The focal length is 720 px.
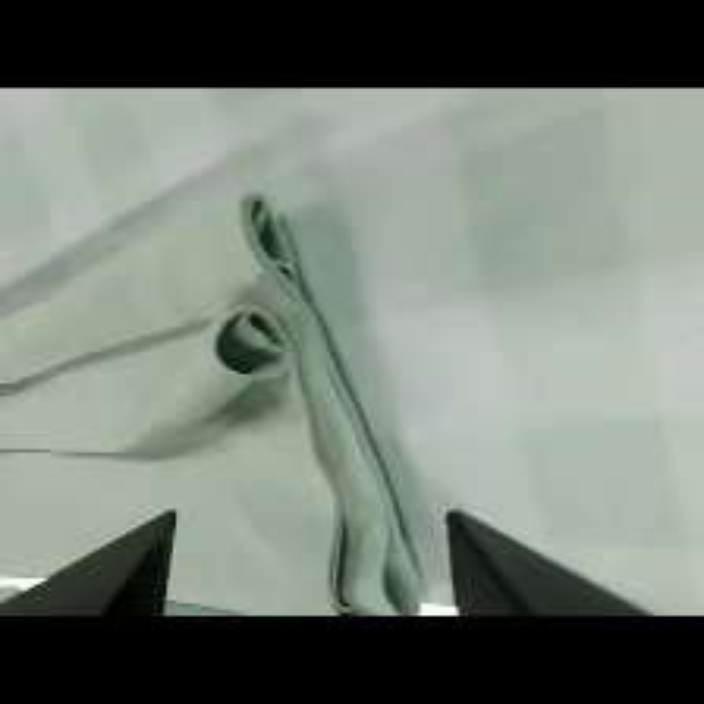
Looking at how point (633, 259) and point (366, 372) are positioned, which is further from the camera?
point (366, 372)

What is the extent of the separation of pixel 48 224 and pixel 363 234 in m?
0.179

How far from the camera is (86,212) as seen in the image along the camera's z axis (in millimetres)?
313

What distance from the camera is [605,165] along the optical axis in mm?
171

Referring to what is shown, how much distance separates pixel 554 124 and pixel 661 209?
3.2cm

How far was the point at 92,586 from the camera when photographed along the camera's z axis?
14.3cm

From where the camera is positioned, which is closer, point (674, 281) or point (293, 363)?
point (674, 281)

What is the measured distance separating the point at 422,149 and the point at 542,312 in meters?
0.056

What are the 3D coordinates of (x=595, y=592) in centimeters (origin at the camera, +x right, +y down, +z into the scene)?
(5.7, 4.0, 14.2)

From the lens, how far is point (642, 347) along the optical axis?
18.2 cm

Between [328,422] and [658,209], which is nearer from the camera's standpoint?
[658,209]

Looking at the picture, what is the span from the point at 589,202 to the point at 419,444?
0.097 m

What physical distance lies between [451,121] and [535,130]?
2.3 centimetres

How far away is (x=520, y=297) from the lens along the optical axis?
0.651ft

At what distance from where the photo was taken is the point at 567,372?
0.650ft

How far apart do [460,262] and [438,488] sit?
0.264 feet

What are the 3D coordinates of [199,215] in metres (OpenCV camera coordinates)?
(-0.039, -0.065, 0.266)

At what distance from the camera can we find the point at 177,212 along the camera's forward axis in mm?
273

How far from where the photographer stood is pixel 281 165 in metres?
0.233

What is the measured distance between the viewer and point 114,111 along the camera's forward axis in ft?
0.899

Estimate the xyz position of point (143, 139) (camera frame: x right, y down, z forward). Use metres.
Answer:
(-0.061, -0.094, 0.270)
